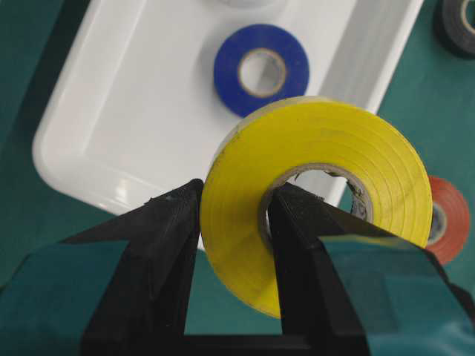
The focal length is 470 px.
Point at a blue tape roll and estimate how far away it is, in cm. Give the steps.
Pixel: (269, 37)
Opposite edges: (214, 83), (303, 49)
Span in the image = √((303 - 214)² + (83 - 49)²) = 95 px
True span ≈ 7.4 cm
Depth = focal length × true span / span in the image = 470 × 7.4 / 95 = 36.6 cm
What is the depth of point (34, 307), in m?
0.084
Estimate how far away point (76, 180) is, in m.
0.349
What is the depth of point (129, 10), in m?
0.377
